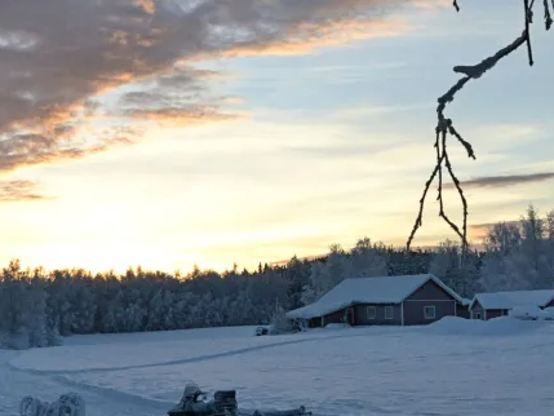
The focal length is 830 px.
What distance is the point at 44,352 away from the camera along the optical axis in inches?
2379

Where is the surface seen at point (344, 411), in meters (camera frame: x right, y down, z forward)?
(1.61, 4.88, 19.71)

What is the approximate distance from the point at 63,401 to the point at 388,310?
54376 millimetres

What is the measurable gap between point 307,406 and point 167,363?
2051cm

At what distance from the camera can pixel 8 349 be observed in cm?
7685

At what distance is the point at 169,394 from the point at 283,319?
150 feet

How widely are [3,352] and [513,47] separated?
7075 cm

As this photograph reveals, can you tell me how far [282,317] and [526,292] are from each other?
78.1 feet

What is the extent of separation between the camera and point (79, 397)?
14.7 metres

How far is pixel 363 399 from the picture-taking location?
71.3 ft

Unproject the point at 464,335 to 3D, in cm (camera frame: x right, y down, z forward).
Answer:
(1055, 716, 4621)

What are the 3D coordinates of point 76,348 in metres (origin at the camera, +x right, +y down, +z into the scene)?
(-15.79, 11.08, 65.50)

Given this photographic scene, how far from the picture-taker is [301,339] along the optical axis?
5410 centimetres

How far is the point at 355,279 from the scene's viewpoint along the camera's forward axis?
246 ft

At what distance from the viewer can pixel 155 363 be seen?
40115mm

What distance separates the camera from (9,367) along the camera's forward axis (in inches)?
1680

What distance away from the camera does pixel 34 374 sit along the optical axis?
121 feet
